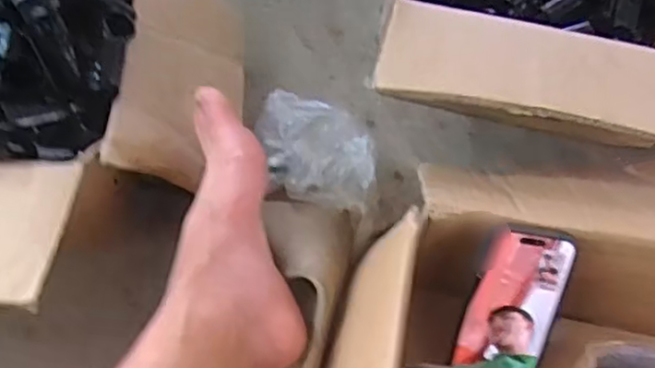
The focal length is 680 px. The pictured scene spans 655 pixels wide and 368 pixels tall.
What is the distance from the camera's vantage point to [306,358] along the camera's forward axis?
1.771 feet

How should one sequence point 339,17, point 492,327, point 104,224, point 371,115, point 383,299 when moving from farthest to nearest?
point 339,17 > point 371,115 > point 104,224 > point 492,327 > point 383,299

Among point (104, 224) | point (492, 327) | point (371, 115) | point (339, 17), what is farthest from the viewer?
point (339, 17)

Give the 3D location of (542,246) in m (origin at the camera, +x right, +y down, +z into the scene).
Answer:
(0.164, 0.048, 0.519)

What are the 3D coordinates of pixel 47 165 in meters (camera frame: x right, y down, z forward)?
(-0.214, -0.014, 0.519)

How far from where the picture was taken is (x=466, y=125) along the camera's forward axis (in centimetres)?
76.6

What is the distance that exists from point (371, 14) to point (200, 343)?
1.678 feet

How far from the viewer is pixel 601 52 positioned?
63.0 cm

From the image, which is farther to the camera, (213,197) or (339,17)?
(339,17)

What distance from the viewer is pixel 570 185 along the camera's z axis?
0.592 metres

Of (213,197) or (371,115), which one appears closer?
(213,197)

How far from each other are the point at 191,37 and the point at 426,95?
0.788 feet

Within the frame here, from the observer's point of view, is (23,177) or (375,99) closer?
(23,177)

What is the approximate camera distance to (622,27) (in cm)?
76.0

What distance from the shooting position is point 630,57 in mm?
633

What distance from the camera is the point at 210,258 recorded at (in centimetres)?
50.7

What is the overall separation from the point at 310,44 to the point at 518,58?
1.000 ft

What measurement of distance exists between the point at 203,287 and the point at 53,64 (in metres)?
0.226

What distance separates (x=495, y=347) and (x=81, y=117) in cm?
38.9

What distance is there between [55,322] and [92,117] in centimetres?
18.3

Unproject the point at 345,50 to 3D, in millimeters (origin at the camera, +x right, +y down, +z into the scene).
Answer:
(21, -158, 814)

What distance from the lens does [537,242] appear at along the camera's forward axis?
0.520 meters

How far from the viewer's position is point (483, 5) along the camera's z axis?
790 millimetres
